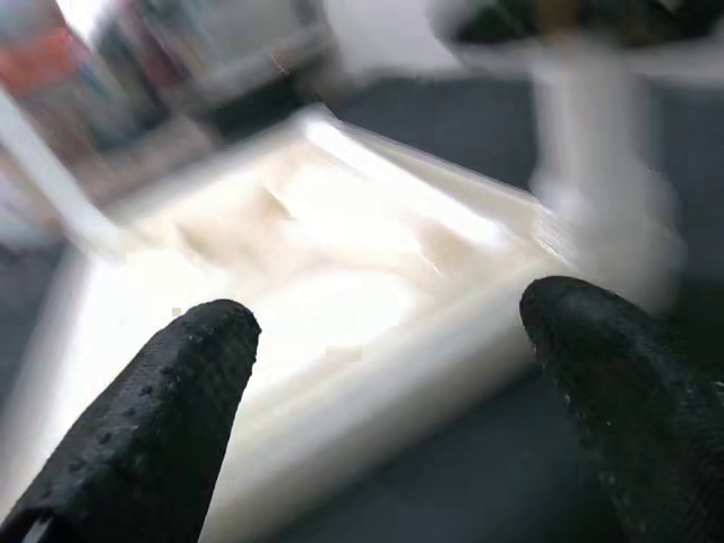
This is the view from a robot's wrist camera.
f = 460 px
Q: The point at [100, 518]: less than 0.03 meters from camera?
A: no
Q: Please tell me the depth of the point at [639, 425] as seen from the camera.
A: I'd say 0.066 meters.
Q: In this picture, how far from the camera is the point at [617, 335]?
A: 0.072 meters.
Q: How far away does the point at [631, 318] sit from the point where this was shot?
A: That's 0.074 meters.
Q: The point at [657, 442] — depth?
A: About 0.062 meters from the camera.
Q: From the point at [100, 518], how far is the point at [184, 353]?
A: Approximately 0.025 meters.
